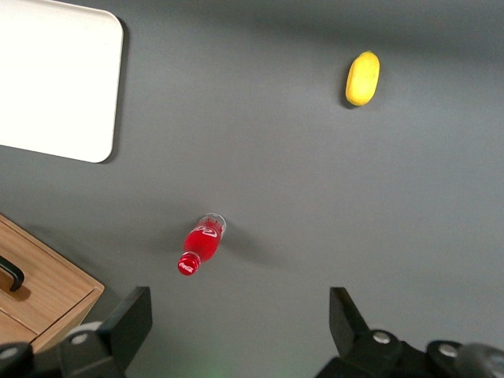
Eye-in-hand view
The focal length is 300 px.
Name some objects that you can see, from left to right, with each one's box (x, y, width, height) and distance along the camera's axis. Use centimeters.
- wooden drawer cabinet: [0, 216, 104, 135], 54.0 cm
- white tray: [0, 0, 123, 162], 55.4 cm
- red soda bottle: [178, 213, 48, 63], 47.5 cm
- yellow mango: [346, 51, 34, 55], 50.4 cm

